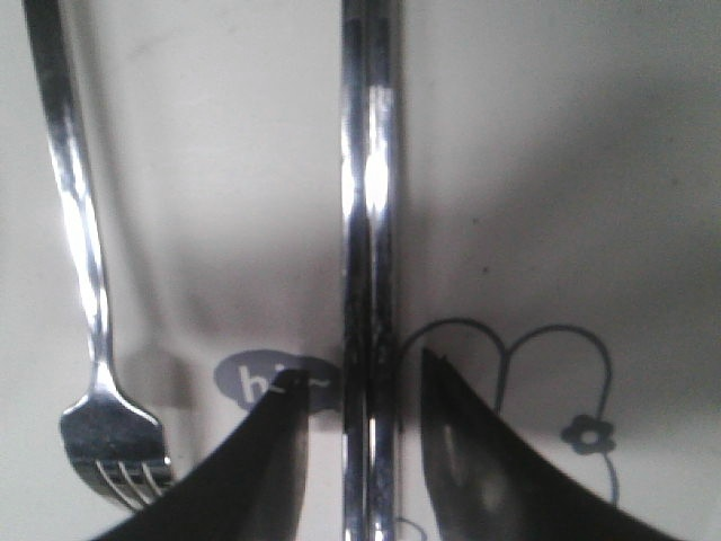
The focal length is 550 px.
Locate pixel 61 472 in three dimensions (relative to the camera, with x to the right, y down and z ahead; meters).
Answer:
(-0.077, 0.056, 0.146)

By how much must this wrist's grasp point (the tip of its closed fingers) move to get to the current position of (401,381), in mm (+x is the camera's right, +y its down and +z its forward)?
(7, -4, 10)

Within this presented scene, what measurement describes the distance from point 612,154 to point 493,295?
0.04 m

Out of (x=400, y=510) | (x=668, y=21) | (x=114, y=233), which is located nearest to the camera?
(x=668, y=21)

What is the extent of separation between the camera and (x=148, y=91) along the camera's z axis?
0.355 ft

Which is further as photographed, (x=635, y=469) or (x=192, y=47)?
(x=635, y=469)

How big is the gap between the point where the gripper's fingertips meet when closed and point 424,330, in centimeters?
2.0

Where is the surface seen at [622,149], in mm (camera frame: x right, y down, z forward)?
(49, -20, 104)

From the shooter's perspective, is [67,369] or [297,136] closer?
[297,136]

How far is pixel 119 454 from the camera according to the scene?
123mm

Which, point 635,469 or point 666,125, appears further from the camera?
point 635,469

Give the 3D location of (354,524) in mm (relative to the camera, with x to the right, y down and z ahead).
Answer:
(-1, 65, 136)

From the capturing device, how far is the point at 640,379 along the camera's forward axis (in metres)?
0.12

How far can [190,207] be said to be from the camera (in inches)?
4.57

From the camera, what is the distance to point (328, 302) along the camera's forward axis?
0.12 m

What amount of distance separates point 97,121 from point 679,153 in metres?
0.11

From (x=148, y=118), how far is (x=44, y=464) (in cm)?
9.7

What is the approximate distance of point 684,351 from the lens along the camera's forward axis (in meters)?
0.12

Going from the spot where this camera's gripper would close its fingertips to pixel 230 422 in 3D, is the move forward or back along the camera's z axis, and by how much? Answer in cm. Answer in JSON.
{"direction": "forward", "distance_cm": 1.9}

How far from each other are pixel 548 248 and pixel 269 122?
61 millimetres

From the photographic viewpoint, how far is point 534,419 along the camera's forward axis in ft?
0.42

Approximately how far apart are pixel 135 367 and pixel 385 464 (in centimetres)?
6.3

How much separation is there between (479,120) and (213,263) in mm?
63

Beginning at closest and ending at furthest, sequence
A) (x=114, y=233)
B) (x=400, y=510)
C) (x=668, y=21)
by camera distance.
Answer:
(x=668, y=21) < (x=114, y=233) < (x=400, y=510)

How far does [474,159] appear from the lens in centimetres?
10.7

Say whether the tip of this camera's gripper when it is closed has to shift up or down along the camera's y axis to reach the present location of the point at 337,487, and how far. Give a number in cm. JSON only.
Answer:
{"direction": "down", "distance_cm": 2.6}

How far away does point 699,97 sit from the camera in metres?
0.10
